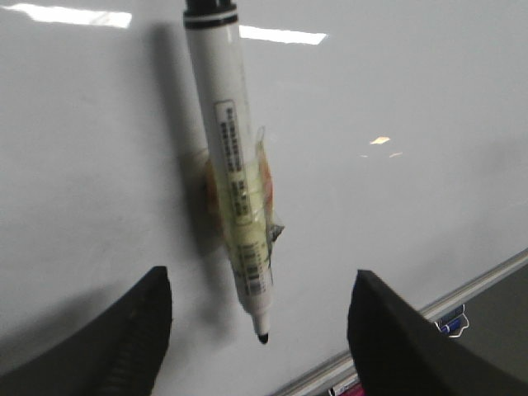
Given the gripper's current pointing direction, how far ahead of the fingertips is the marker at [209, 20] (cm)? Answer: ~2.0 cm
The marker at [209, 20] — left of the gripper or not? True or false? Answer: true
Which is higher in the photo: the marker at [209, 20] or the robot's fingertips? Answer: the marker at [209, 20]
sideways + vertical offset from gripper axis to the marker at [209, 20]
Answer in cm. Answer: left 1.4 cm, up 7.4 cm
